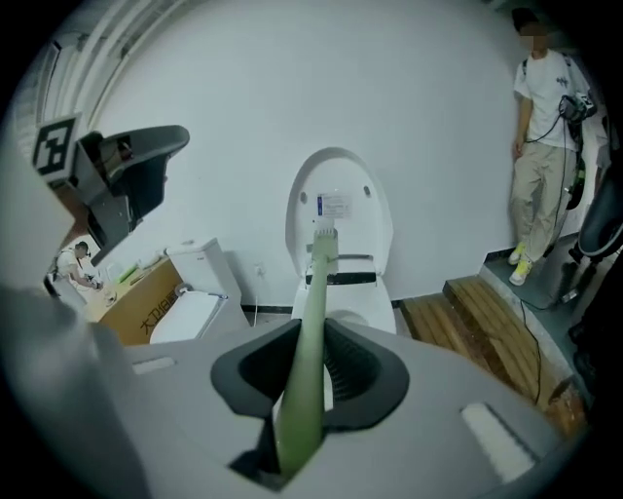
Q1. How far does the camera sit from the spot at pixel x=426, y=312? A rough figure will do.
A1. approximately 79 cm

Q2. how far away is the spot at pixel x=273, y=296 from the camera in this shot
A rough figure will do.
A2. approximately 97 cm

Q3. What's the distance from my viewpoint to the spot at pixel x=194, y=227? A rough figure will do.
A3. approximately 78 cm

